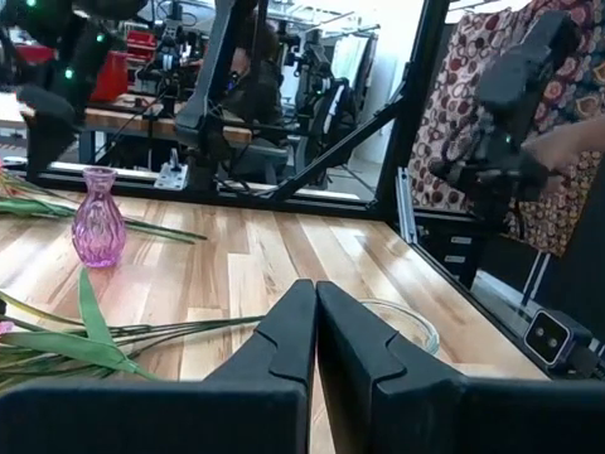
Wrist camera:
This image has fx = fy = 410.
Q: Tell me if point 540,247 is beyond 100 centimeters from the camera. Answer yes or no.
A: Yes
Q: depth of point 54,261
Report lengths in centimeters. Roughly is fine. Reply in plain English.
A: In this image, the depth of point 54,261 is roughly 46 centimeters.
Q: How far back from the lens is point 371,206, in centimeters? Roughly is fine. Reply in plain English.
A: Point 371,206 lies at roughly 82 centimeters from the camera.
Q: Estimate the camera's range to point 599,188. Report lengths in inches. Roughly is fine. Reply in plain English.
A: The distance from the camera to point 599,188 is 91 inches.
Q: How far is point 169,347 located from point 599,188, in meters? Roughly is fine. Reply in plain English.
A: The 3D distance between point 169,347 and point 599,188 comes to 2.63 meters.
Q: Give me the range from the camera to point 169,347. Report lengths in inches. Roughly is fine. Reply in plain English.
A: The z-distance from the camera to point 169,347 is 14 inches.
